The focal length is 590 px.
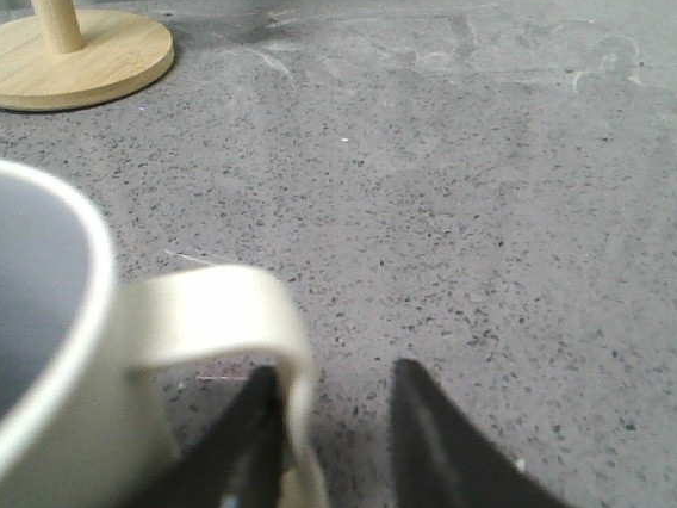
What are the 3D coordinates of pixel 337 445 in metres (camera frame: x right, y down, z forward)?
(0.000, 0.053, 0.163)

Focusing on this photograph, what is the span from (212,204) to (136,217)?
0.104ft

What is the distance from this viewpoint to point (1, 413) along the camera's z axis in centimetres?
12.9

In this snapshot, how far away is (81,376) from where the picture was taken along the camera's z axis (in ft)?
0.237

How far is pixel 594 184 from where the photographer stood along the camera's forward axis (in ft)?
0.844

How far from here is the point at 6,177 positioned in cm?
9.5

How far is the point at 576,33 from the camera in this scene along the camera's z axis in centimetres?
39.4

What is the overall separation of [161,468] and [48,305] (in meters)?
0.037

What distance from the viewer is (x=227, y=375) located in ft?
0.596

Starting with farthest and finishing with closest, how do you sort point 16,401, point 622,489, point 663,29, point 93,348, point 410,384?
point 663,29 → point 622,489 → point 16,401 → point 410,384 → point 93,348

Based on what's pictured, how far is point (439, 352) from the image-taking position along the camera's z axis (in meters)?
0.187

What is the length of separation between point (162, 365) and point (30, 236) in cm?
3.9

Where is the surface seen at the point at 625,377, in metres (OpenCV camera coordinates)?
(0.086, 0.037, 0.178)

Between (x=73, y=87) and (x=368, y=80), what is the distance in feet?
0.541

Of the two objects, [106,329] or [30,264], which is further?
[30,264]

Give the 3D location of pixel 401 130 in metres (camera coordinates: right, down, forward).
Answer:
(0.032, -0.063, 0.299)

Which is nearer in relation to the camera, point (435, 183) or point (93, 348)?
point (93, 348)

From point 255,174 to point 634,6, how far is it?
0.336 m

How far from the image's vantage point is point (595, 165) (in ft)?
0.883

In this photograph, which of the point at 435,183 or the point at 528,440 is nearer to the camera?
the point at 528,440

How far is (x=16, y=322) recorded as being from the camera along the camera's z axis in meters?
0.115

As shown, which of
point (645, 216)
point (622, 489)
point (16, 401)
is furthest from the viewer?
point (645, 216)

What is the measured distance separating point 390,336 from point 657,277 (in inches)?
3.95
